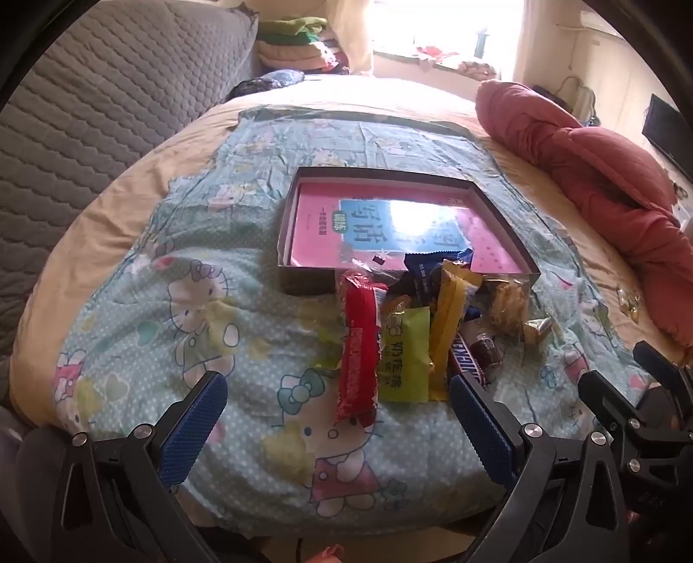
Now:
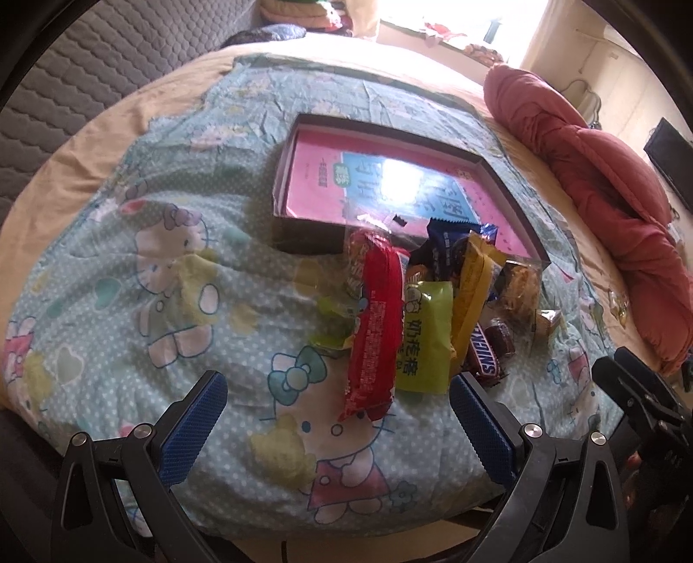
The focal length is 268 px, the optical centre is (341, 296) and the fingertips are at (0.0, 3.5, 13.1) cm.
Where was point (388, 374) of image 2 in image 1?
[368, 385]
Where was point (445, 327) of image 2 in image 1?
[423, 346]
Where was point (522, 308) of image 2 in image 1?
[508, 321]
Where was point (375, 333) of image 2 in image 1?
[355, 353]
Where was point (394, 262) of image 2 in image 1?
[369, 296]
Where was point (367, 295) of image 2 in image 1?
[348, 324]
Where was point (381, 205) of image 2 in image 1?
[374, 245]
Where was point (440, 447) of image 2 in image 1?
[426, 450]
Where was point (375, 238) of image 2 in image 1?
[355, 277]
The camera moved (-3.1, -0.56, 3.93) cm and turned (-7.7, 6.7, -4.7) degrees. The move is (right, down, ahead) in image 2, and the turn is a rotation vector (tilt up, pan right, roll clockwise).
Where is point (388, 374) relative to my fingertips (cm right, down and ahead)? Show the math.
Same point in image 1: (368, 385)
Lens distortion: small
Without the rotation = (368, 385) rotated by (7.7, -6.7, 4.7) degrees = (331, 347)
Shift in x = 331 - 388 = -57 px
Pixels from centre = 331 - 341 = -10 px
Depth = (focal length × move right - pixels from centre × move ahead) / shift = (268 × (-3.1) - (-10) × 3.93) / (-57) = (-830.8 - (-39.3)) / (-57) = -791.5 / (-57) = 13.9 cm
Right of the camera ≈ 2.5 cm
Down from the camera ≈ 4.2 cm
From the fingertips = (right, down, depth) - fingertips = (2.5, 4.2, 13.9) - (0.0, 3.5, 13.1) = (2.5, 0.7, 0.8) cm
Between the fingers? maybe
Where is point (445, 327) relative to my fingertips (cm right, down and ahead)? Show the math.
Same point in image 1: (423, 346)
Lens distortion: small
Without the rotation = (423, 346) rotated by (7.7, -6.7, 4.7) degrees = (386, 314)
Shift in x = 386 - 445 = -59 px
Pixels from centre = 386 - 341 = 45 px
Depth = (focal length × move right - pixels from centre × move ahead) / shift = (268 × (-3.1) - 45 × 3.93) / (-59) = (-830.8 - 176.85) / (-59) = -1007.65 / (-59) = 17.1 cm
Right of the camera ≈ 7.0 cm
Down from the camera ≈ 2.1 cm
From the fingertips = (right, down, depth) - fingertips = (7.0, 2.1, 17.1) - (0.0, 3.5, 13.1) = (7.0, -1.4, 4.0) cm
Between the fingers? no
